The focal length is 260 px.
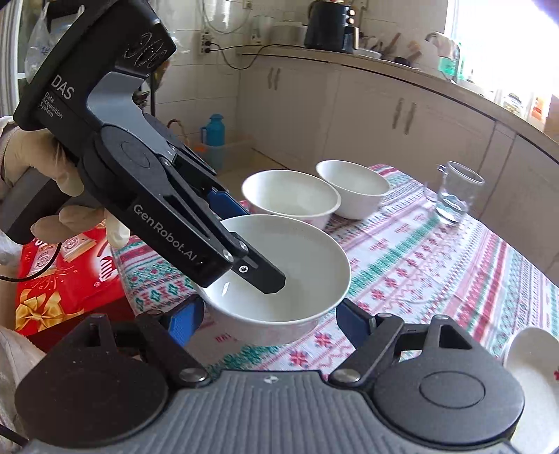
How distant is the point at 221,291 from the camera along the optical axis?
164mm

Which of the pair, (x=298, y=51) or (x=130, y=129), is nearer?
(x=130, y=129)

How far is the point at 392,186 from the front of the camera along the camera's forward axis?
47.2 cm

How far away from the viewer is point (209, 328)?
200 mm

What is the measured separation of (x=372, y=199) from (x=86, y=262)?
483 mm

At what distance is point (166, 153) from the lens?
0.13 m

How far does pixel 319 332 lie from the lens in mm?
210

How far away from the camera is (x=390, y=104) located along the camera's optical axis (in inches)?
35.34

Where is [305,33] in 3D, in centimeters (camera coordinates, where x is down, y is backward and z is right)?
(-111.4, -107.0, 18.9)

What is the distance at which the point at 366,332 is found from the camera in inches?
3.97

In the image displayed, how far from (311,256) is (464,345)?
0.12 meters

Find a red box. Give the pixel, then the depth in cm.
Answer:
[52,279], 34.0 cm

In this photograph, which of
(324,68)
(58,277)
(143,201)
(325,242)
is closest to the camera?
(143,201)

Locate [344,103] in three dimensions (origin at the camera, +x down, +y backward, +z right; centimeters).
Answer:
(-64.2, -106.8, 34.8)

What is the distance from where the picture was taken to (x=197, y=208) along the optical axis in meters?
0.11

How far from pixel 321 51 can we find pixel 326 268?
1.27 m

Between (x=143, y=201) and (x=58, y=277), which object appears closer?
(x=143, y=201)

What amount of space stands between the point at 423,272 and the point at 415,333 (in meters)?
0.24
